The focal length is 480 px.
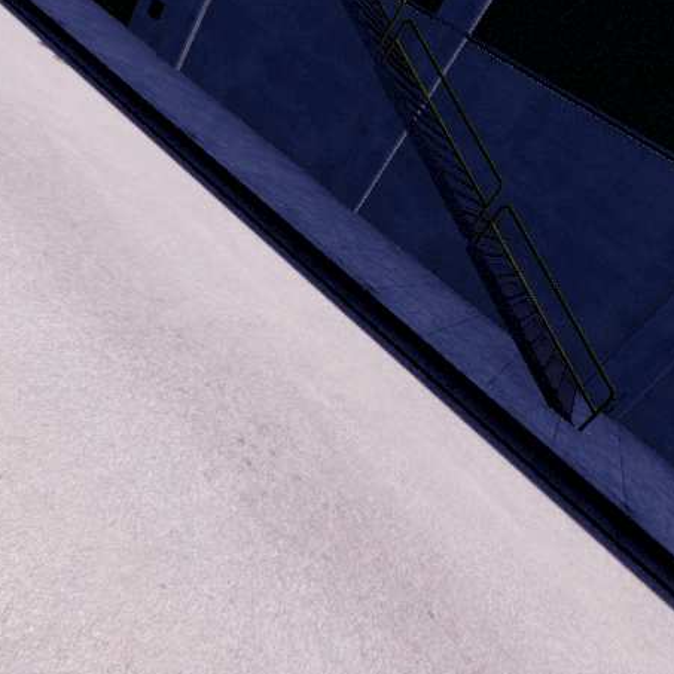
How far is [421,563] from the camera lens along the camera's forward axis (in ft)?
13.3

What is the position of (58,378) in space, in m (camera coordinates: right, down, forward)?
(-1.96, 0.28, 3.56)

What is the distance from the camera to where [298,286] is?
7.21 metres

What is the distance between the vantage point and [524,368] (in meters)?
9.53

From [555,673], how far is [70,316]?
4.87 m

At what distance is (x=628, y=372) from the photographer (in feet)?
32.1

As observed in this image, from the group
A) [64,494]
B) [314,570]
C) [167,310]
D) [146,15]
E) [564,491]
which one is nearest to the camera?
[64,494]

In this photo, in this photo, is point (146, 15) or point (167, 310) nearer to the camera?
point (167, 310)

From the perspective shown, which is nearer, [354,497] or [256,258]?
[354,497]

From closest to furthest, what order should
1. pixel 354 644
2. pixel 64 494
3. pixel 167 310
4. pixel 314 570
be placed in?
pixel 64 494
pixel 354 644
pixel 314 570
pixel 167 310

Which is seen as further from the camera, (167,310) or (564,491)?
(564,491)

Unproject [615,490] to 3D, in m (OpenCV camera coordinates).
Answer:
(4.13, 2.24, 6.93)

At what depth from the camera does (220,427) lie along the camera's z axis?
159 inches

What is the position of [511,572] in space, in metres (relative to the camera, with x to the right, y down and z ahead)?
(1.66, 2.21, 4.57)

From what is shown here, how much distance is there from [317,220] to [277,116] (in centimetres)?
562

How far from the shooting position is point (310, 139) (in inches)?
515

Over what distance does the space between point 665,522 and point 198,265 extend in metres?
7.65

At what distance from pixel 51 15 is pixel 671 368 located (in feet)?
52.7

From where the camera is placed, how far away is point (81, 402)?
350cm

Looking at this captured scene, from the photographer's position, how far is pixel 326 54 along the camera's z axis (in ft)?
41.0

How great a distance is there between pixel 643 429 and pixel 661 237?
4.11 meters

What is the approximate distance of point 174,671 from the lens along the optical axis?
2547 millimetres

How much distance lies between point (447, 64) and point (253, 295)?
8395 mm
